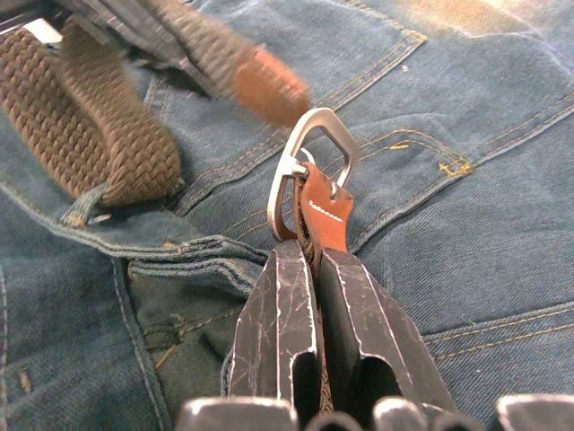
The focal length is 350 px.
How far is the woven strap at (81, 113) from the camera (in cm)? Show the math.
Physical size ≈ 8.4 cm
Edges: (27, 31), (138, 201)
Size in the image = √((138 - 27)² + (201 - 31)²) = 203 px
Distance from the camera = focal length · physical size / size in the image = 350 · 8.4 / 203 = 14.5 cm
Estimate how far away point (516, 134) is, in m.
0.188
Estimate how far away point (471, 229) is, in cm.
16.2
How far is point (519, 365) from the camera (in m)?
0.138
